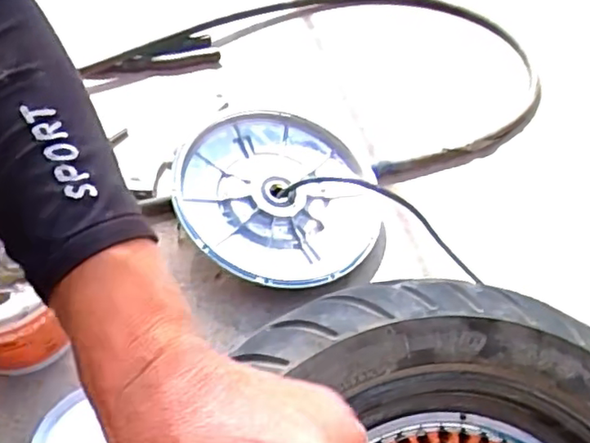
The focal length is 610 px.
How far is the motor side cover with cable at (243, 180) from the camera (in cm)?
66.6
